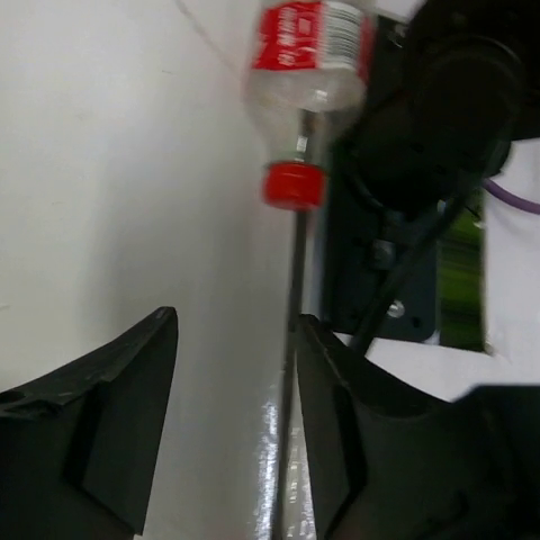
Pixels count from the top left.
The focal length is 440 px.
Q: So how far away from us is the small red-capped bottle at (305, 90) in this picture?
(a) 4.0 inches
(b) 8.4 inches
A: (b) 8.4 inches
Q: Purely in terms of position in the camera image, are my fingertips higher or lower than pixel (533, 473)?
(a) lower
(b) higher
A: (b) higher
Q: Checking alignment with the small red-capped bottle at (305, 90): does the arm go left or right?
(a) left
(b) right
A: (b) right
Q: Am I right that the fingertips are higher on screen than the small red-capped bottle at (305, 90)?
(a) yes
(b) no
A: (b) no
